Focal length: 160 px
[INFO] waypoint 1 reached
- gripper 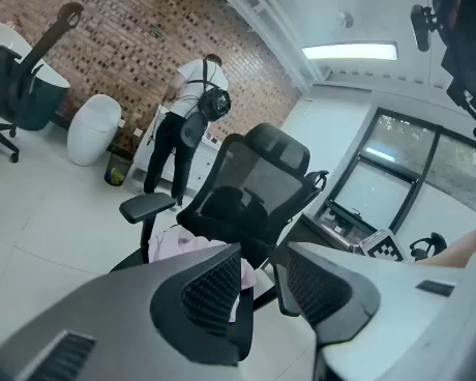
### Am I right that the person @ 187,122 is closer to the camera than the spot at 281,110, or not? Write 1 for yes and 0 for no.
1

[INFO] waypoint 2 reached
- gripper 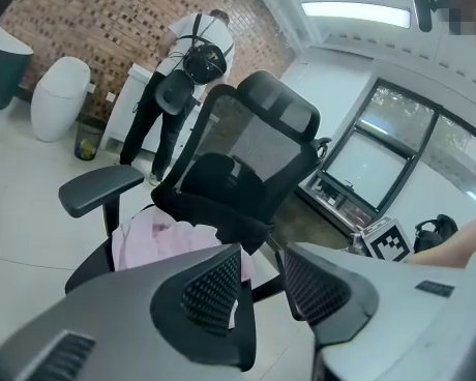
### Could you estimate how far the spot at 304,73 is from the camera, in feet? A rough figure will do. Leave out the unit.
6

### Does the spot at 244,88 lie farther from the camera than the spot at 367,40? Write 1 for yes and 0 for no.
0

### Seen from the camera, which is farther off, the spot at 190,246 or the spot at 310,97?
spot at 310,97

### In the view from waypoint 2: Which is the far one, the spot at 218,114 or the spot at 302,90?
spot at 302,90

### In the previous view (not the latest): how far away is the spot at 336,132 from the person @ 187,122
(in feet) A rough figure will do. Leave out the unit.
6

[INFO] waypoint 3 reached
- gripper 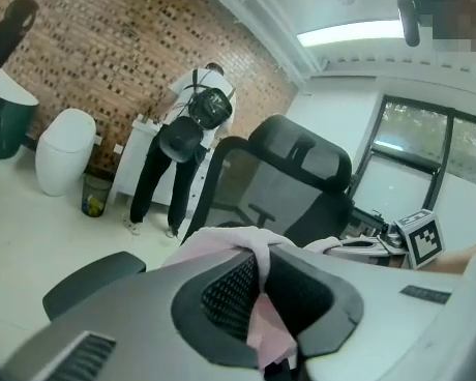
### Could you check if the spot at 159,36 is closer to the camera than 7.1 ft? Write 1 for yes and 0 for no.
1

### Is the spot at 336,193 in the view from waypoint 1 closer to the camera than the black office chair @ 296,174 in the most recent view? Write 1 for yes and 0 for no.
0

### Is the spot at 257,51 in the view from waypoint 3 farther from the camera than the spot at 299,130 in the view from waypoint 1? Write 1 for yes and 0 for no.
0

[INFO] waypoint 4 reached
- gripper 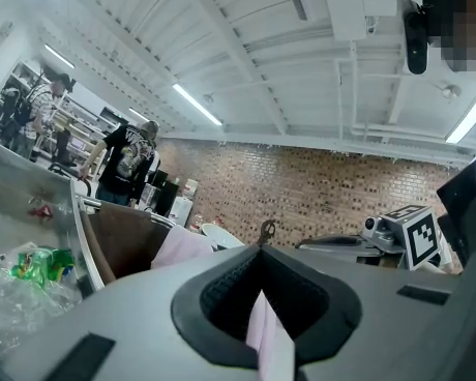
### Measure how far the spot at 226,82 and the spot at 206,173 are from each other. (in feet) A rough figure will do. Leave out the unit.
7

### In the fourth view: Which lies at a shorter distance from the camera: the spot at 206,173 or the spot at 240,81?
spot at 240,81

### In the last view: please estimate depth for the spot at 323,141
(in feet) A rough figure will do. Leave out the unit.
7

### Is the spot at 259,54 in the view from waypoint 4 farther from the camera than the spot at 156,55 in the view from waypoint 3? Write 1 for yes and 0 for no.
1

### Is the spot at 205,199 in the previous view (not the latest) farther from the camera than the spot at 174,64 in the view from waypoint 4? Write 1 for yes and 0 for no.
0

